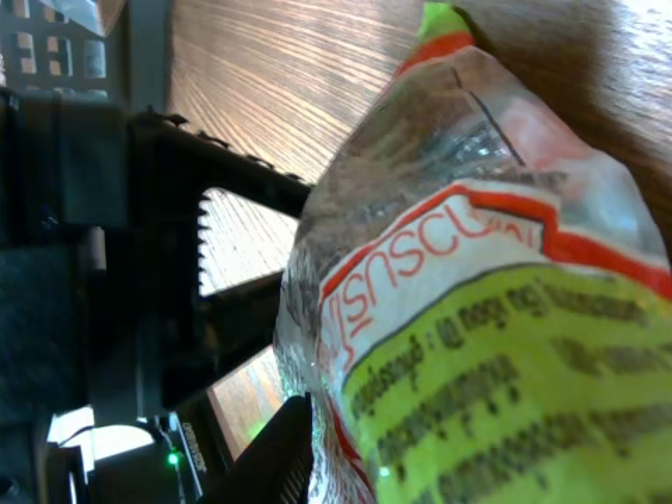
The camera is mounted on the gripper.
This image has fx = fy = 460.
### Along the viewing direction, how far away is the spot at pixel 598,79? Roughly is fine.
3 inches

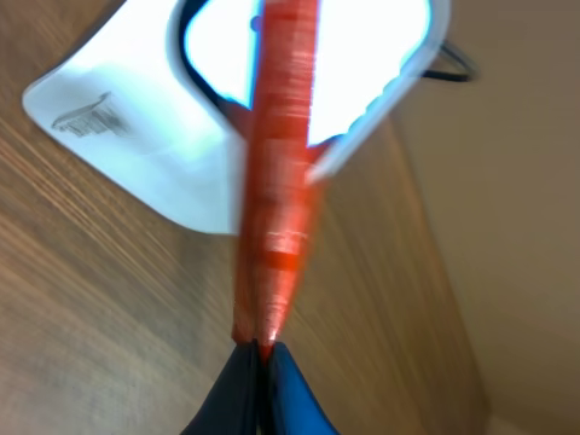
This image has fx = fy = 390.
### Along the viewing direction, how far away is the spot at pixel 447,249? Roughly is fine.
17 inches

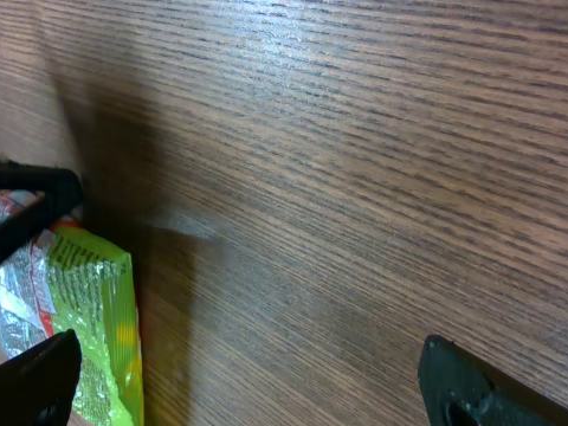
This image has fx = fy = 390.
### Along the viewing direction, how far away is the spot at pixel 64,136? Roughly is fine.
7 inches

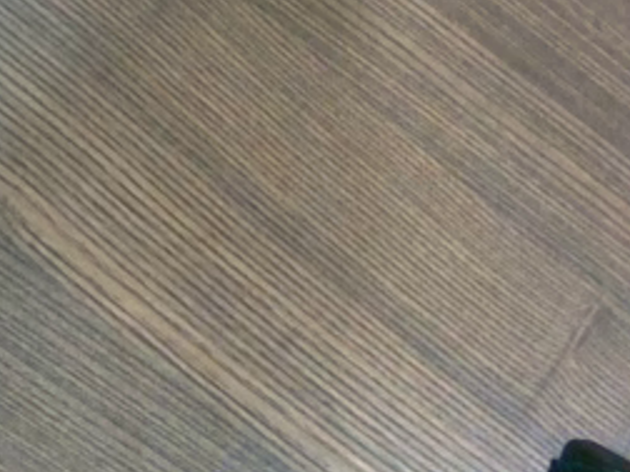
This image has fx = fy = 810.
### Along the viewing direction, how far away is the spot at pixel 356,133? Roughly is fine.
10 inches

